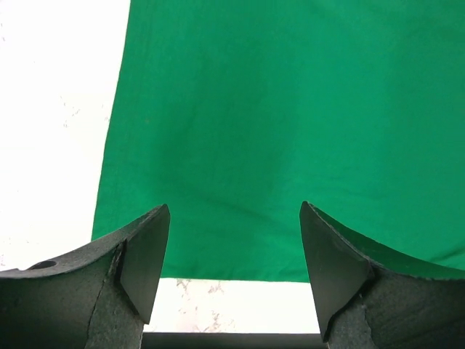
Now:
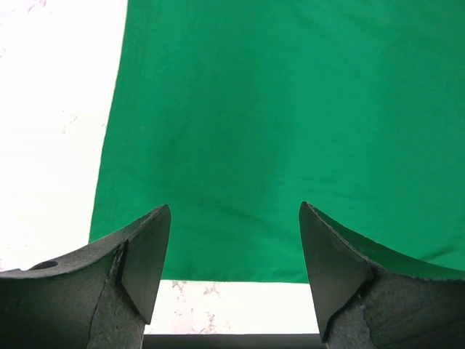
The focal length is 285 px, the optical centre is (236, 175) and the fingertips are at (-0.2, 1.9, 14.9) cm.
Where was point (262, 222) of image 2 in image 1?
[268, 219]
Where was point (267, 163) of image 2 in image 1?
[274, 160]
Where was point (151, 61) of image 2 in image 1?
[156, 52]
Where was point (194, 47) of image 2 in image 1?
[201, 37]
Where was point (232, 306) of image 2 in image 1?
[237, 305]
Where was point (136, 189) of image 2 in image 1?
[140, 185]
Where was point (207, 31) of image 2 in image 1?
[214, 20]
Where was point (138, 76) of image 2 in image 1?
[142, 68]
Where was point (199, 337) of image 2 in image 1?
[203, 336]
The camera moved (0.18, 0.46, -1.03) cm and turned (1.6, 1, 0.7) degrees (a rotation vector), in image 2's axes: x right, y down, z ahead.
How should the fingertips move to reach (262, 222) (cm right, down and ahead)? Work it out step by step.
Same point in image 1: (268, 219)
Lens distortion: small
Without the rotation = (268, 219) rotated by (-1.6, -1, -0.7) degrees = (264, 227)
Shift in y = 227 - 222 = 5 px, too small to triangulate
Depth by eye ~ 32.1 cm
Right of the camera = (x - centre x) * depth / focal length = (262 - 236) * 32.1 / 285 = 2.9 cm
Down from the camera = (y - centre y) * depth / focal length = (222 - 175) * 32.1 / 285 = 5.3 cm
From the fingertips = (right, down, depth) - fingertips = (2.9, 5.3, 32.1) - (-0.2, 1.9, 14.9) = (3.1, 3.4, 17.2) cm
Between the fingers? no
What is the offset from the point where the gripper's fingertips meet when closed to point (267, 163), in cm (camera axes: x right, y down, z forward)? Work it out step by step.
Same point in image 1: (274, 160)
Lens distortion: small
Without the rotation = (274, 160) rotated by (-1.6, -1, -0.7) degrees = (269, 168)
Shift in y = 168 - 163 = 5 px, too small to triangulate
Depth by eye ~ 31.8 cm
Right of the camera = (x - centre x) * depth / focal length = (267 - 236) * 31.8 / 285 = 3.5 cm
Down from the camera = (y - centre y) * depth / focal length = (163 - 175) * 31.8 / 285 = -1.3 cm
From the fingertips = (right, down, depth) - fingertips = (3.5, -1.3, 31.8) - (-0.2, 1.9, 14.9) = (3.7, -3.2, 16.9) cm
Between the fingers? no
